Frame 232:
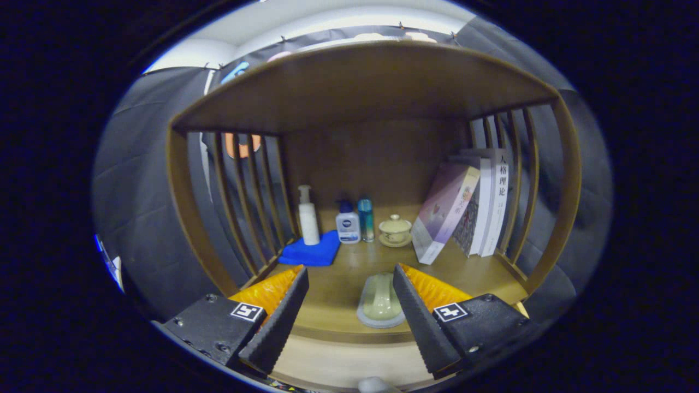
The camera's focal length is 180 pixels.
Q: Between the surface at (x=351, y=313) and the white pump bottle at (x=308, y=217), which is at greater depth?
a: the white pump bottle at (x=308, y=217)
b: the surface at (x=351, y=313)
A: a
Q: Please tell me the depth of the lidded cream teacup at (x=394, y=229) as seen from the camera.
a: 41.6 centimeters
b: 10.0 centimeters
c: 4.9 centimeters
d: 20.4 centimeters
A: a
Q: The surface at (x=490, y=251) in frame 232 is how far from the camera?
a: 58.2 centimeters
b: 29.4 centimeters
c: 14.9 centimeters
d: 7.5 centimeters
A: b
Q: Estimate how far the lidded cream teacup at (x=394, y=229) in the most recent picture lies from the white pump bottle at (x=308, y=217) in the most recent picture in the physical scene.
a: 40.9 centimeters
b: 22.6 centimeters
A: b
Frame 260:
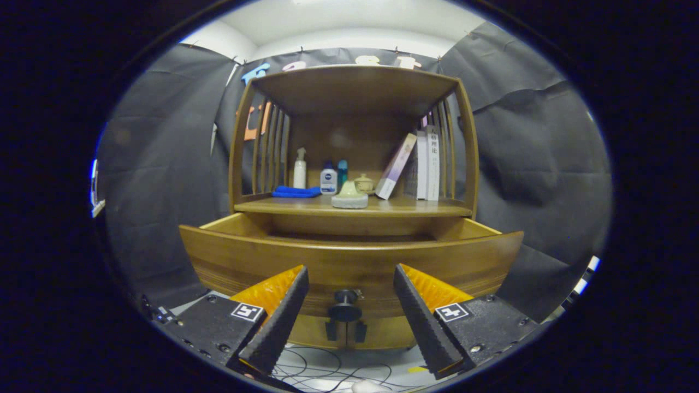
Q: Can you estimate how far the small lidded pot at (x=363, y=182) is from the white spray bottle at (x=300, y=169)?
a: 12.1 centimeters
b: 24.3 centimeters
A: b
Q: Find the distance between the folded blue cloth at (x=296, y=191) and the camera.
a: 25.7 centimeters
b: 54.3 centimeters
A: b
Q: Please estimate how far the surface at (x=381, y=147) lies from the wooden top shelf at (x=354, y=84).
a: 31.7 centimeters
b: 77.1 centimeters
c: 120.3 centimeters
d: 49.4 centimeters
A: a
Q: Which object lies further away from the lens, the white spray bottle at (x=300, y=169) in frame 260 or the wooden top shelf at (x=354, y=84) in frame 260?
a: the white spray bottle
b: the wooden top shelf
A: a
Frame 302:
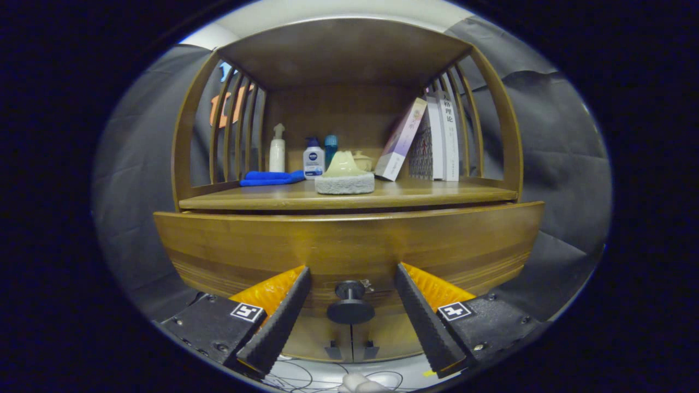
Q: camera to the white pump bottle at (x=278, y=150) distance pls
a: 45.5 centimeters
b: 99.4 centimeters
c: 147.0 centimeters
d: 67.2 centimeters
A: a
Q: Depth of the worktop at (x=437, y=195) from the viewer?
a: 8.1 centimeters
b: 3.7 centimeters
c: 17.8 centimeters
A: c
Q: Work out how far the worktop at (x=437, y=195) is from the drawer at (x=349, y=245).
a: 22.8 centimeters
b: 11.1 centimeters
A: b
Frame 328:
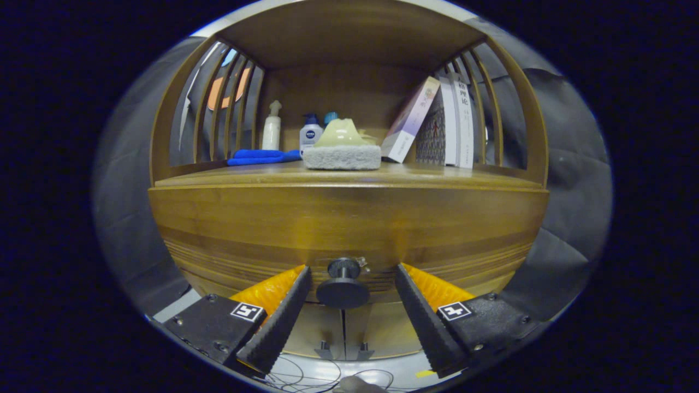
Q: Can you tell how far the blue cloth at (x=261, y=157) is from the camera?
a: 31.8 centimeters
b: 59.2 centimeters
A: a
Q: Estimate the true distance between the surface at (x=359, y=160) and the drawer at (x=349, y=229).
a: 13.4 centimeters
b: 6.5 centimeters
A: b
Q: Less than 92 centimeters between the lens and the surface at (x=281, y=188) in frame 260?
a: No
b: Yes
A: b
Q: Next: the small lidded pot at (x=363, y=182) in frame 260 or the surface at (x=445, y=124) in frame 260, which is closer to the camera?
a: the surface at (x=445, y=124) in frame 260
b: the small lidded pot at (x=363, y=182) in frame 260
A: a
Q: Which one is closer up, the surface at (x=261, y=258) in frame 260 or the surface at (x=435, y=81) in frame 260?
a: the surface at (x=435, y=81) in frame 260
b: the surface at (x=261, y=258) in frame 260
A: b
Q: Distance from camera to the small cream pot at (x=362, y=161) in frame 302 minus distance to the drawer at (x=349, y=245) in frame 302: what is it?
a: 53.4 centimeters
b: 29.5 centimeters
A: b
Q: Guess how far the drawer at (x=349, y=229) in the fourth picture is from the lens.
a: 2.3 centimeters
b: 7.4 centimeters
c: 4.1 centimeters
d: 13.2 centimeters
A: d
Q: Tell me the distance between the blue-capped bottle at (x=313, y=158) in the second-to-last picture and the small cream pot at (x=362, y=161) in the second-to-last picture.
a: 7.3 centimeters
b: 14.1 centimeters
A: b
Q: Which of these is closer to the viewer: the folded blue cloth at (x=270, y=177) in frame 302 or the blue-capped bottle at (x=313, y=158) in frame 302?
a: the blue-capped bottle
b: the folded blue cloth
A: b
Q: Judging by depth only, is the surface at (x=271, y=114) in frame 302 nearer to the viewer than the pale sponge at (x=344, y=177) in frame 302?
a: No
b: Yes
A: a
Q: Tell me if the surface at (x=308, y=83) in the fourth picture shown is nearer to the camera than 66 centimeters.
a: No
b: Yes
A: b
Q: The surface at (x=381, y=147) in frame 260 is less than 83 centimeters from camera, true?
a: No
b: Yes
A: b
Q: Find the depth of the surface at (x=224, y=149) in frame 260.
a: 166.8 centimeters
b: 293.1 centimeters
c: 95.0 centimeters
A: c
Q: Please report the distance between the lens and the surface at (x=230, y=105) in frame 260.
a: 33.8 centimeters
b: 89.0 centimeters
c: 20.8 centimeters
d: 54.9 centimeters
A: b
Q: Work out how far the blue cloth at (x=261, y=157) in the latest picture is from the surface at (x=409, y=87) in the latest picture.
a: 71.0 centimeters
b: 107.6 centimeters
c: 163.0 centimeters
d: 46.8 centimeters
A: d
